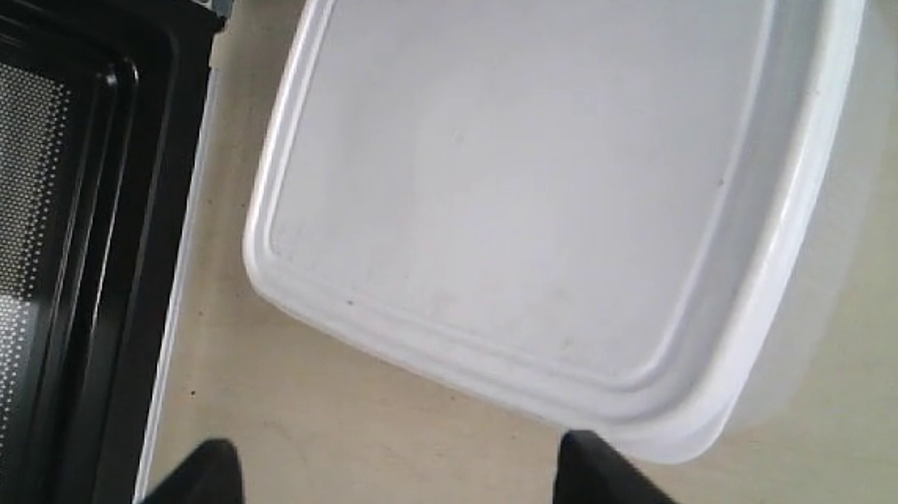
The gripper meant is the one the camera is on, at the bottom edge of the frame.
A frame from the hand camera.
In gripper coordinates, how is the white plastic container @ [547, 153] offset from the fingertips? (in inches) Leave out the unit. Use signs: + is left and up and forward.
[-1.7, +1.2, +4.3]
